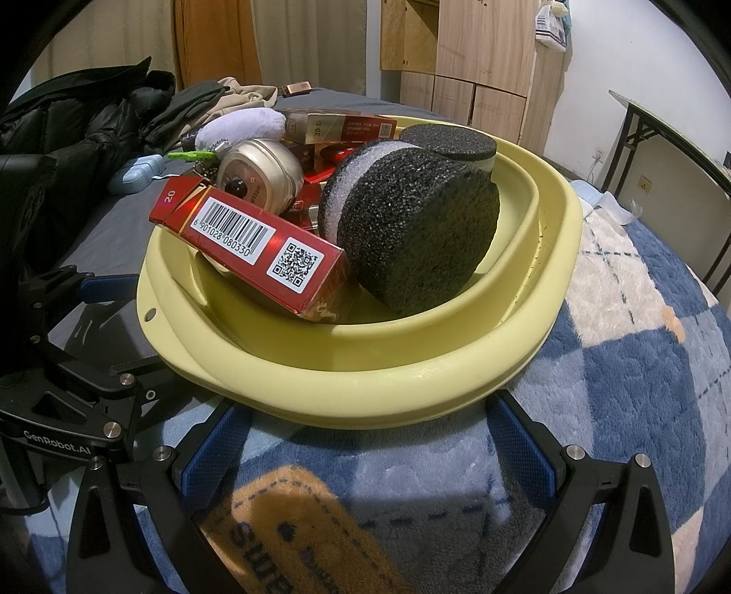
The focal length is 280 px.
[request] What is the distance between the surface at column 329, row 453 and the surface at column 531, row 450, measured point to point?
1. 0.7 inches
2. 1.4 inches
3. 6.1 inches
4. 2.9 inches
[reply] 4.
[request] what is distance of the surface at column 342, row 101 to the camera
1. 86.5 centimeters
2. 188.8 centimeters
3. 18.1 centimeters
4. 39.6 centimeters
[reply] 4.
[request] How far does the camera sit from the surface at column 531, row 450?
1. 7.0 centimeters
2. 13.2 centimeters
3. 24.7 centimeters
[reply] 1.
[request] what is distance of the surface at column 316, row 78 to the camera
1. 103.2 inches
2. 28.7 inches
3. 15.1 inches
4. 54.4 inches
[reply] 4.
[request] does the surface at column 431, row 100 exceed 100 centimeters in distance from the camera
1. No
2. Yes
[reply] 2.
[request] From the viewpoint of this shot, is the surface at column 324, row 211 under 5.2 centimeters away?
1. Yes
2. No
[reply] 2.
